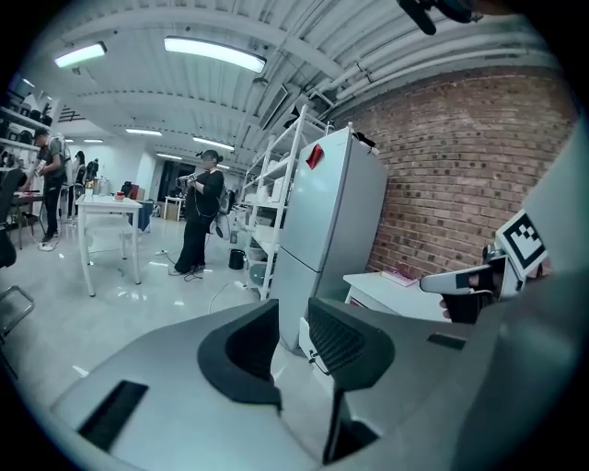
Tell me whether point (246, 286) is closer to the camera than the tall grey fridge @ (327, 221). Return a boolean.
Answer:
false
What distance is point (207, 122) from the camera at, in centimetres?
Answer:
264.4
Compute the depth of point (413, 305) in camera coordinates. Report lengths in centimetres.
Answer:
38.5
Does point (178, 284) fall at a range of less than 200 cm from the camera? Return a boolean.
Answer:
true
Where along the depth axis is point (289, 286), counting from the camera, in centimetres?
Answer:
95.8
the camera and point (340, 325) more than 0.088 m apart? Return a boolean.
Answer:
false
